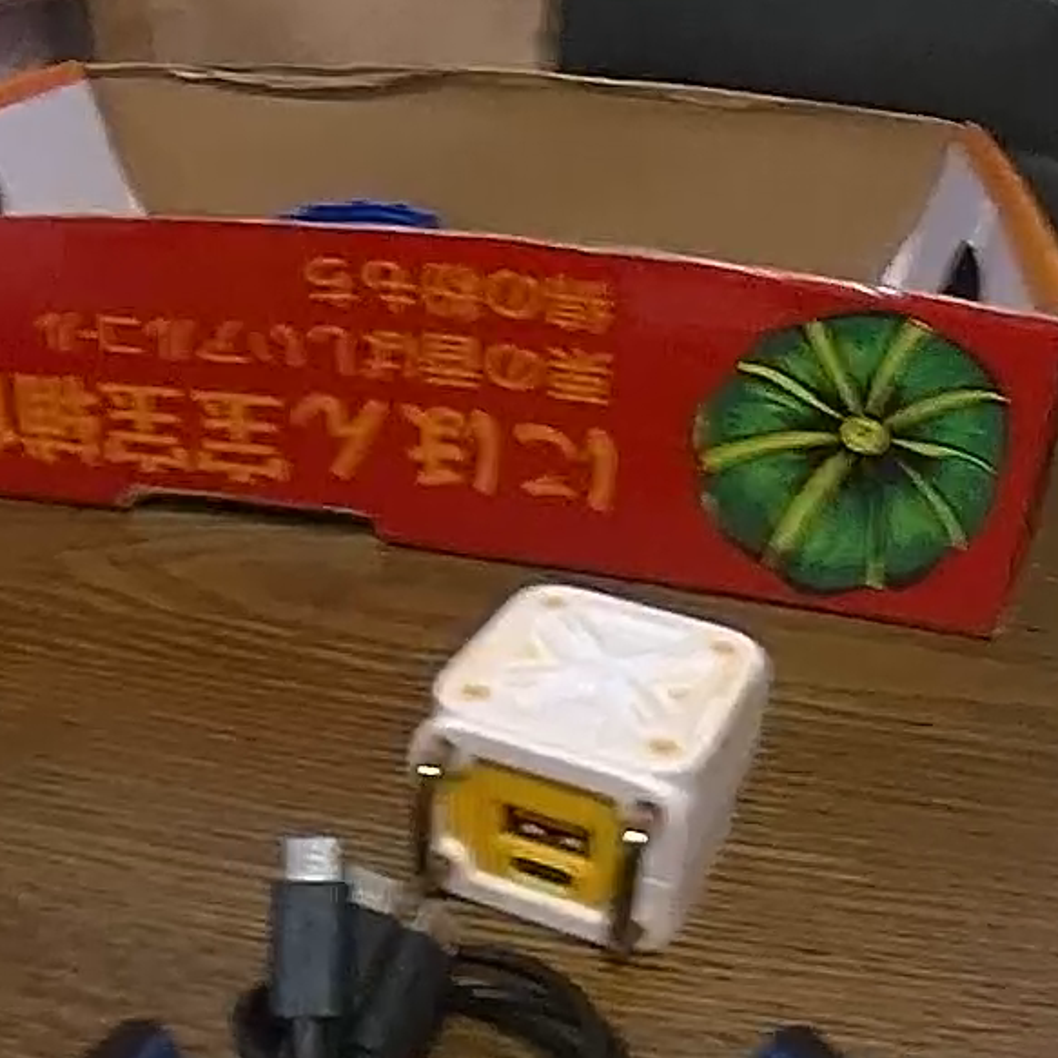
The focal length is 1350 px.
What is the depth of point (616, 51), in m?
0.419
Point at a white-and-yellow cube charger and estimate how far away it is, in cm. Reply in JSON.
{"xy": [587, 784], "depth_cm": 17.7}
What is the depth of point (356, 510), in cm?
28.1
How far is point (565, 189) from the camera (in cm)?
44.5
